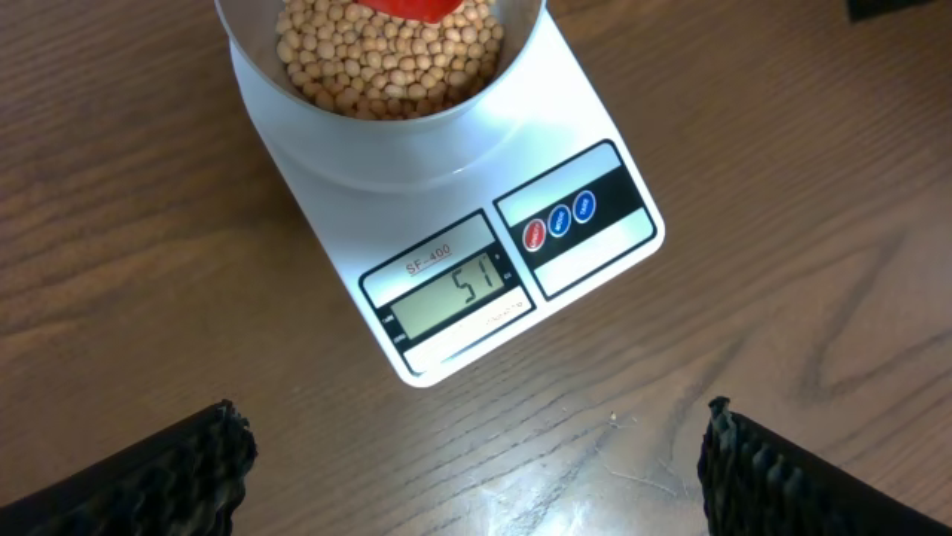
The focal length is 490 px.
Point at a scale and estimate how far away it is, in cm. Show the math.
Position in the image: (478, 206)
Opposite edges: (301, 206), (569, 52)
Apparent size = sqrt((569 - 301)^2 + (206 - 52)^2) = 309 px
Actual size ≈ 15.0 cm
Depth = focal length * actual size / apparent size = 490 * 15.0 / 309 = 23.8 cm
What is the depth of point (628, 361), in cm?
25.3
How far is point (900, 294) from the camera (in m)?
0.269
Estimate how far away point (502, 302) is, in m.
0.233
